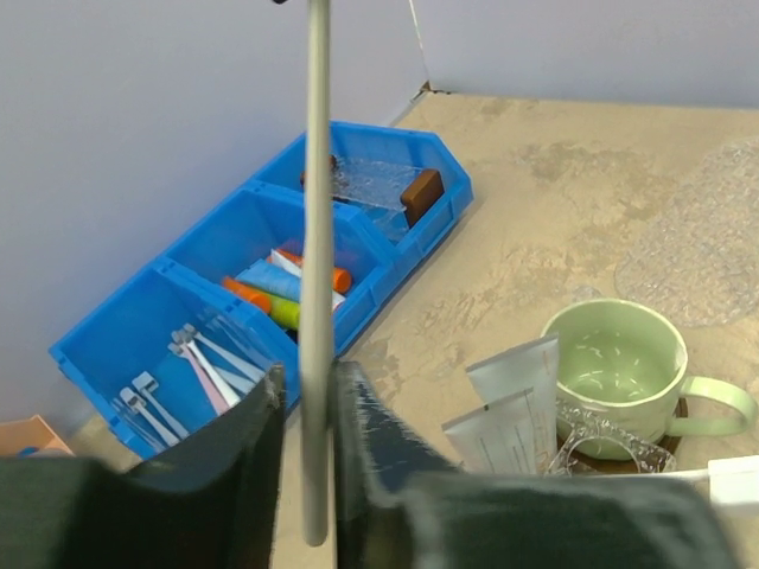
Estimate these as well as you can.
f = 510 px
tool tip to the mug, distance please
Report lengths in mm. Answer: Around 342 mm to the mug.
